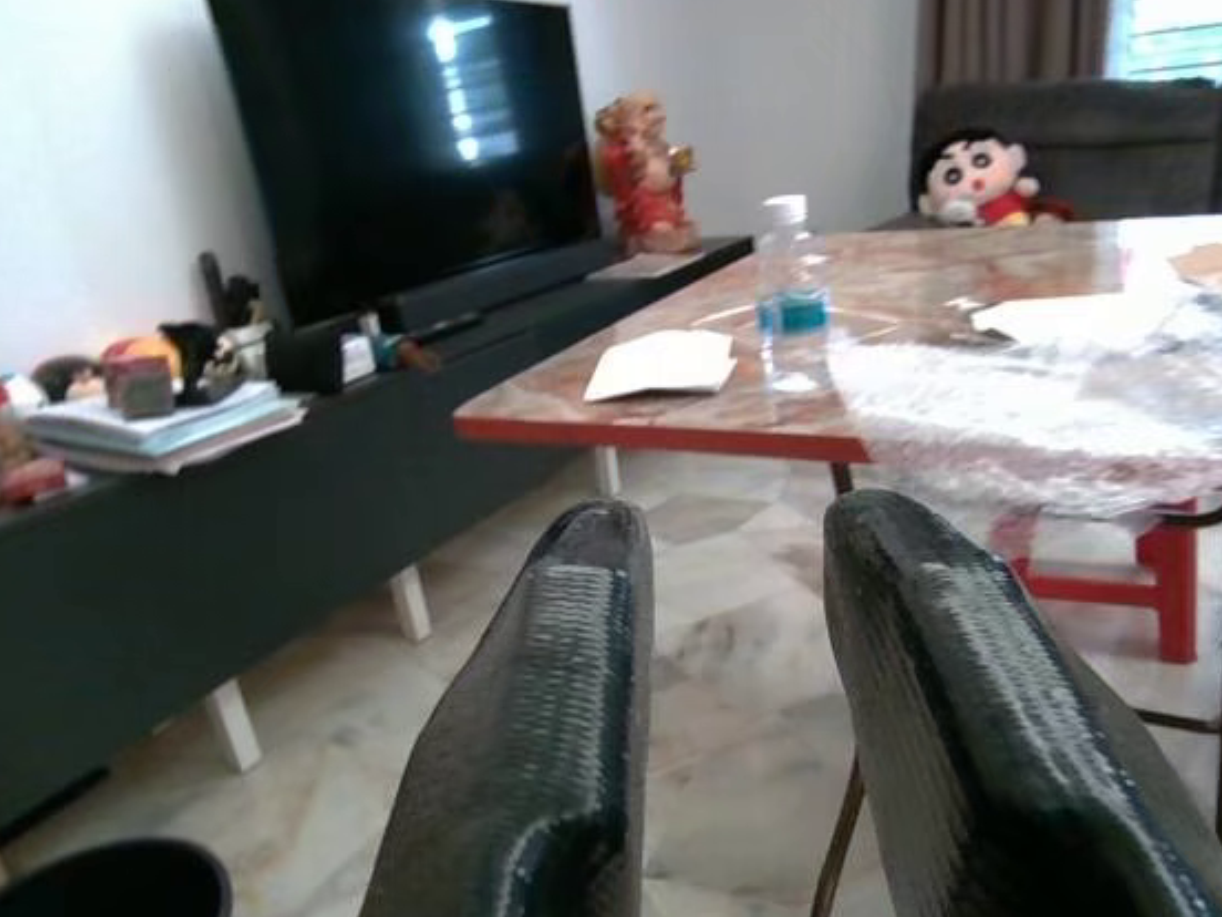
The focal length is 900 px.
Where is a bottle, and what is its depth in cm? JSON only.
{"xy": [791, 295], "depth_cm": 63.7}
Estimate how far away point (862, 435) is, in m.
0.548
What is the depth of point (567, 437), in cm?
66.6
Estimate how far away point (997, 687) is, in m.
0.061
